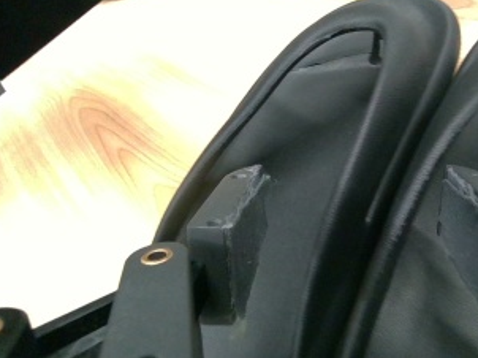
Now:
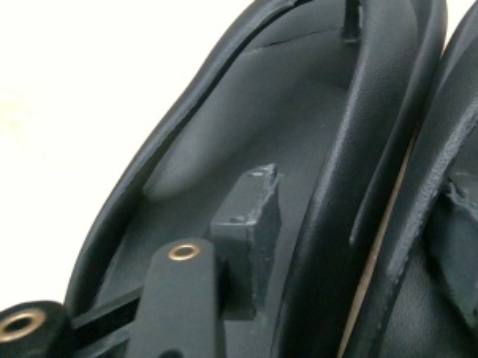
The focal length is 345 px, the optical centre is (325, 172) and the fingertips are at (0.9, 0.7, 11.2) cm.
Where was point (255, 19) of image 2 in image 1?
[301, 48]
